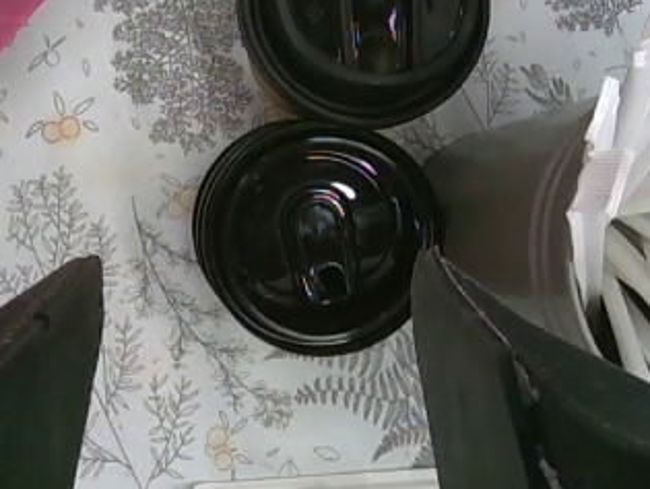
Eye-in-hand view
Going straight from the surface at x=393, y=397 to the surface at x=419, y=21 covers eighteen centimetres.
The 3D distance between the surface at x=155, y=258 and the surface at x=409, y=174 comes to twelve centimetres.
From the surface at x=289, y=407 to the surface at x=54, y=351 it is twenty-six centimetres.
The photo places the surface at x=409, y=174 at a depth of thirty-one centimetres.
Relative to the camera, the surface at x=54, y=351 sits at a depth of eleven centimetres.
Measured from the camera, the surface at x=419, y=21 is twenty-seven centimetres away.
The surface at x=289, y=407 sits thirty-seven centimetres from the camera.
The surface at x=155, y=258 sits thirty-five centimetres from the camera.
